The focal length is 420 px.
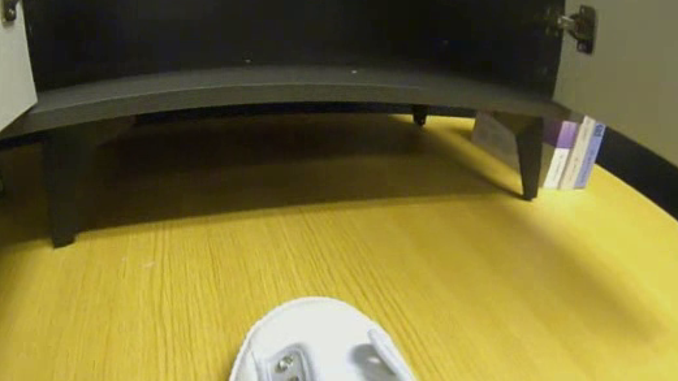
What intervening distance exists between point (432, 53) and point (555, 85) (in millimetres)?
211

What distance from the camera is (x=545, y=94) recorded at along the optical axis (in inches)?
15.66

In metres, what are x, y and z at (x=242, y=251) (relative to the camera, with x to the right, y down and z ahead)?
(-0.072, 0.052, 0.304)

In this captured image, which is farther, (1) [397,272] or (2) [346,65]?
(2) [346,65]

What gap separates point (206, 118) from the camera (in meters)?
0.587

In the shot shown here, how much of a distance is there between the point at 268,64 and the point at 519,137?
26.1 cm

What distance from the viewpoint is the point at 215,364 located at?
0.201 metres

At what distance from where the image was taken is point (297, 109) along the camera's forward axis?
632mm

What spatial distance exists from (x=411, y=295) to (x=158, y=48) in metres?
0.425

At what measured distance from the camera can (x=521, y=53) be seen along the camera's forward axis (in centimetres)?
42.0

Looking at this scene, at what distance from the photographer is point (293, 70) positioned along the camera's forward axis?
319 millimetres

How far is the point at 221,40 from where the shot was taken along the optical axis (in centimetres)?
48.1

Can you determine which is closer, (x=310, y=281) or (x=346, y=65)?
(x=310, y=281)

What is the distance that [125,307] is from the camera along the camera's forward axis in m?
0.232

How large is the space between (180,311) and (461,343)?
181 millimetres

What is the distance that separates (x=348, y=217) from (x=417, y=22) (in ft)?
1.266

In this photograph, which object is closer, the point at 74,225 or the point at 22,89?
the point at 22,89

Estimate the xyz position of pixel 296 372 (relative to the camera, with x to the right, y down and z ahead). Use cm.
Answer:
(-1.4, 7.9, 14.5)

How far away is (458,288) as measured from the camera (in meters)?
0.290

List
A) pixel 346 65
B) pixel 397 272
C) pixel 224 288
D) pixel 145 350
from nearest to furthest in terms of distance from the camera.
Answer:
pixel 145 350 < pixel 224 288 < pixel 397 272 < pixel 346 65

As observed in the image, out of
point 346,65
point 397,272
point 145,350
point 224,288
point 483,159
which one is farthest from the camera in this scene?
point 483,159

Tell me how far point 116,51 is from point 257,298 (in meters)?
0.395

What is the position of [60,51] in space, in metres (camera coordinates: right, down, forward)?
(-0.258, -0.179, 0.332)
